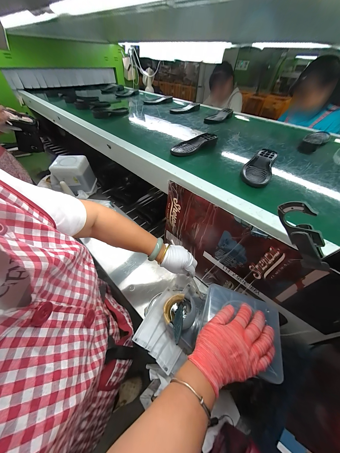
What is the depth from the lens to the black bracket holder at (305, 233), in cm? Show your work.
Opposite edges: (291, 201), (326, 271)
Actual size across the view ≈ 12.3 cm
Size in the image = √((326 − 291)² + (271 − 201)²) = 78 px
Focal length ≈ 150 px
Distance = focal length × actual size / size in the image = 150 × 12.3 / 78 = 23.7 cm
